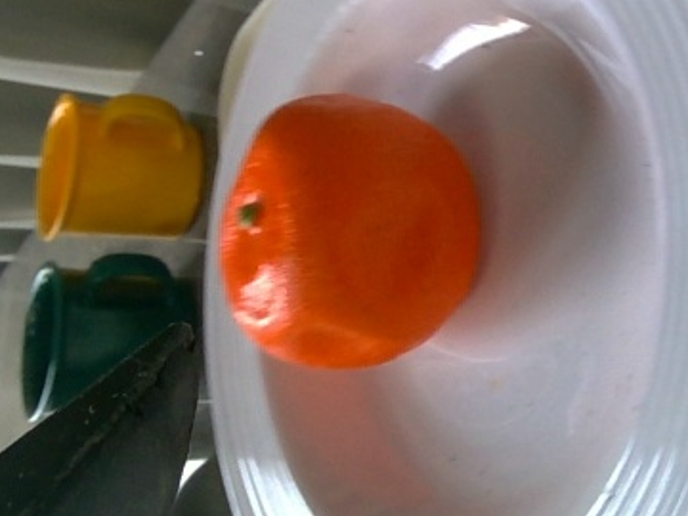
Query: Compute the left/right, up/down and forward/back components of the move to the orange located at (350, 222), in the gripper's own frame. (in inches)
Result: left: 1.2 inches, down: 1.1 inches, forward: 2.8 inches
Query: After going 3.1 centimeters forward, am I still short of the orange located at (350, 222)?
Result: yes
